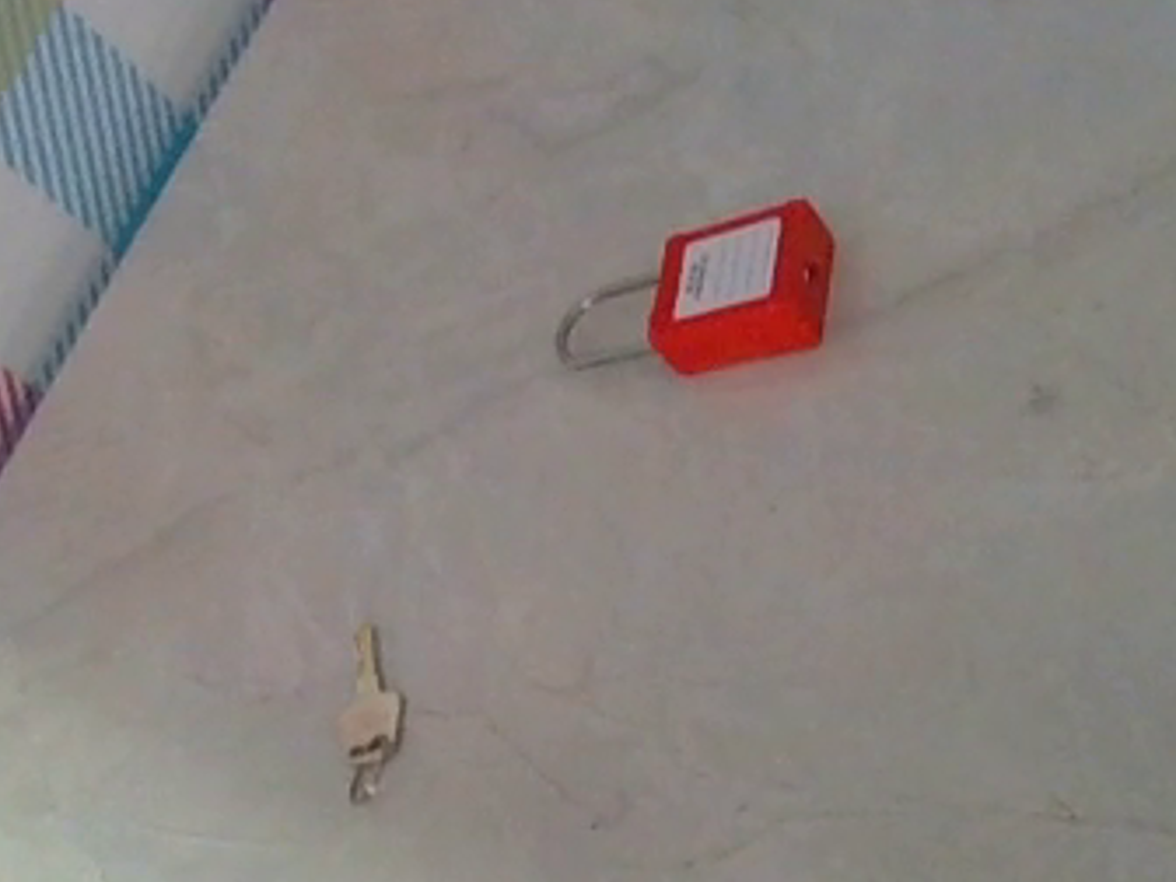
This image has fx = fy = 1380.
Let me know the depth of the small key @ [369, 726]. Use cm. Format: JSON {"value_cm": 41.8}
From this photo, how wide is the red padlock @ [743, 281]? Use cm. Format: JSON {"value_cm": 4.0}
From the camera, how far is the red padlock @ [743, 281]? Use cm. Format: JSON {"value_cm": 37.6}
